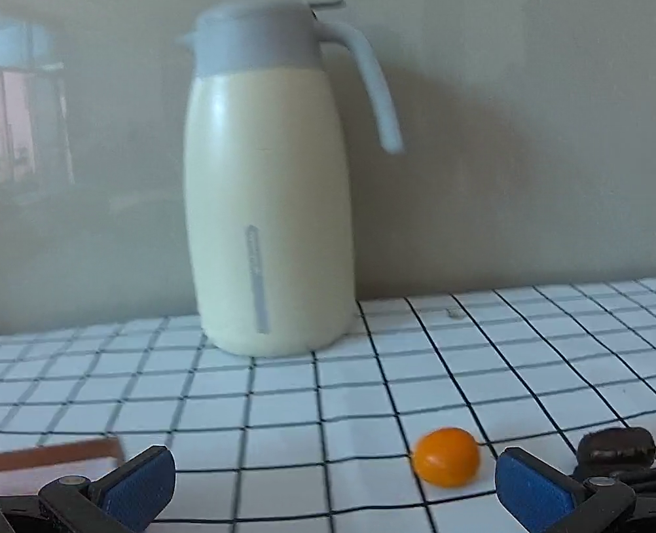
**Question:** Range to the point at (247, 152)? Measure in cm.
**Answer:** 33.1 cm from the camera.

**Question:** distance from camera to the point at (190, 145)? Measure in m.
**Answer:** The point at (190, 145) sits about 0.351 m away.

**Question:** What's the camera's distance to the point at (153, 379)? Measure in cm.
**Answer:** Estimated at 35.0 cm.

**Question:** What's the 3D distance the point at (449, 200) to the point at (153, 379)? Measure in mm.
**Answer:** Somewhere around 323 mm.

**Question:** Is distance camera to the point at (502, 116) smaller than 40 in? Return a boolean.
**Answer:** True

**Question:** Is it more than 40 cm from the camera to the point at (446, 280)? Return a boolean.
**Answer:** True

